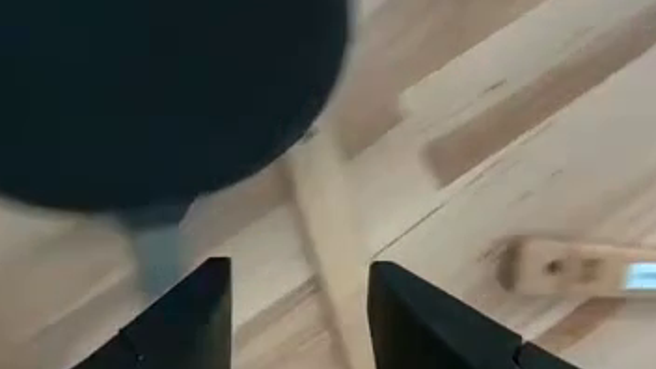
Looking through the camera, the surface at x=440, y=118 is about 25.0 centimeters away.
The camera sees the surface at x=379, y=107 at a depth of 23.9 centimeters.
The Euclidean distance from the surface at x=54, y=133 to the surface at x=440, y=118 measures 15.0 centimeters.
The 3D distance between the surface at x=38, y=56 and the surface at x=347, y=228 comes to 13.5 centimeters.
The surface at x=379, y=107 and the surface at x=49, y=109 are 12.6 centimeters apart.
